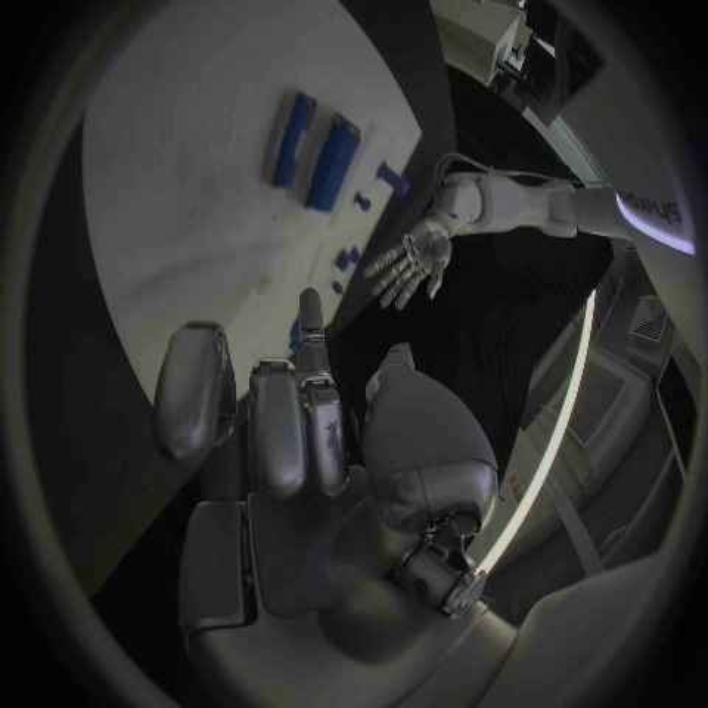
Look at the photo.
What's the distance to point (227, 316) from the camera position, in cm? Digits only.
17.3
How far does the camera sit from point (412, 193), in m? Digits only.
0.403
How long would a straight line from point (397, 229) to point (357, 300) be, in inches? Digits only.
7.9
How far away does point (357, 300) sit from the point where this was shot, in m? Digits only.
0.584
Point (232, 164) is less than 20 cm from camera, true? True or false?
true
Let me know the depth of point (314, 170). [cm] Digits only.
13.5
